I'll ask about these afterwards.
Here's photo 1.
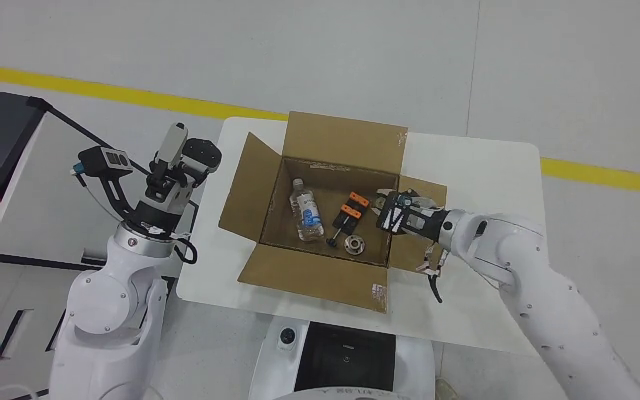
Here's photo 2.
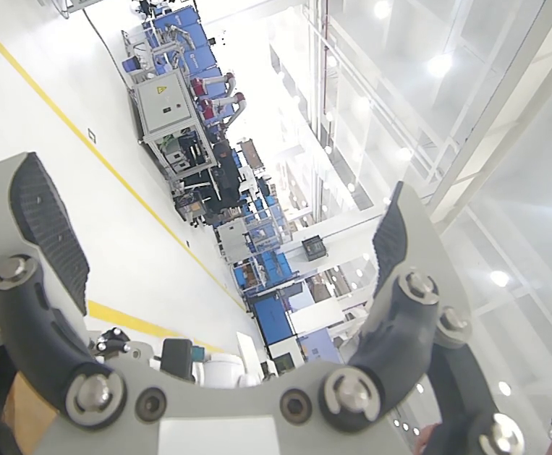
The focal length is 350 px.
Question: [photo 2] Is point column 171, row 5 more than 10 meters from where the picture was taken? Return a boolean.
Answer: false

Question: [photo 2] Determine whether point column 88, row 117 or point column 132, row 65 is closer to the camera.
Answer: Point column 88, row 117.

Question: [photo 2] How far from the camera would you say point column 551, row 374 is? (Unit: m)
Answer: Approximately 5.84 meters.

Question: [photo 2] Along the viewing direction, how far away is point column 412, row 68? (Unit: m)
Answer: Approximately 5.40 meters.

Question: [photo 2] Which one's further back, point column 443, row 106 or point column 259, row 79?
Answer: Point column 259, row 79 is further.

